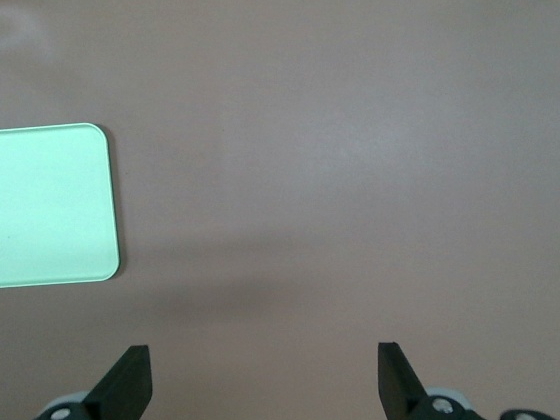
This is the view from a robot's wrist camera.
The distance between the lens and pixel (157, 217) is 66 centimetres.
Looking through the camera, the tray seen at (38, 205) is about 66 centimetres away.
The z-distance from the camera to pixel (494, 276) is 64 centimetres.
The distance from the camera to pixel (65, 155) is 66 centimetres.
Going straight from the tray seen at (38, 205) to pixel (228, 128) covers 35 centimetres.
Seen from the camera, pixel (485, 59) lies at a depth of 61 centimetres.
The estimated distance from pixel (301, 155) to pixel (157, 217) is 26 centimetres.
